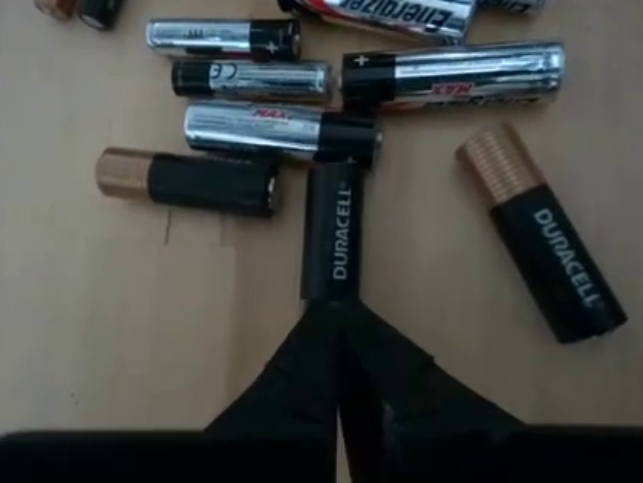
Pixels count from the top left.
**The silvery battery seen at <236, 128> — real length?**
51 millimetres

